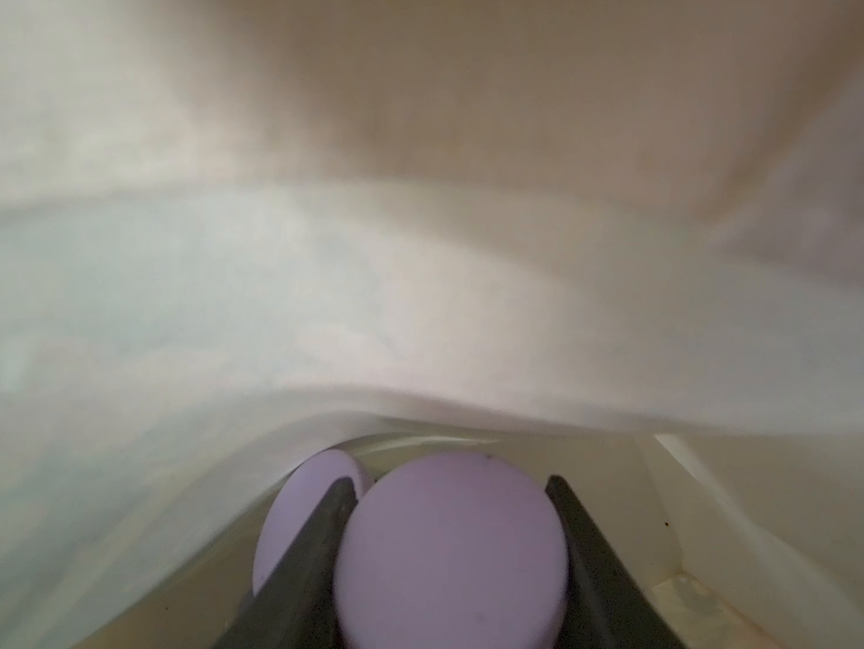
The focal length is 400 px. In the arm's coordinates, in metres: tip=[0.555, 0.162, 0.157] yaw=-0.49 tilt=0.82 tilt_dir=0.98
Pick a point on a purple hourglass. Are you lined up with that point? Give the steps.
Purple hourglass: pixel (450, 554)
Spot straight below the gripper: (455, 511)
Gap right in the image ≈ -0.004 m
Gap up in the image ≈ -0.003 m
Image right, in the arm's axes = (cos(yaw), sin(yaw)) = (cos(-0.49), sin(-0.49)) = (0.882, -0.471)
Image up, in the arm's axes = (-sin(yaw), cos(yaw)) = (0.471, 0.882)
Move = gap right * image right + gap up * image up = -0.004 * (0.882, -0.471) + (-0.003) * (0.471, 0.882) = (-0.005, -0.001) m
New position = tip + move = (0.555, 0.162) + (-0.005, -0.001) = (0.550, 0.161) m
Length of the move = sqrt((-0.005)^2 + (-0.001)^2) = 0.005 m
Lined up (within 0.02 m)? 0.005 < 0.02, so yes
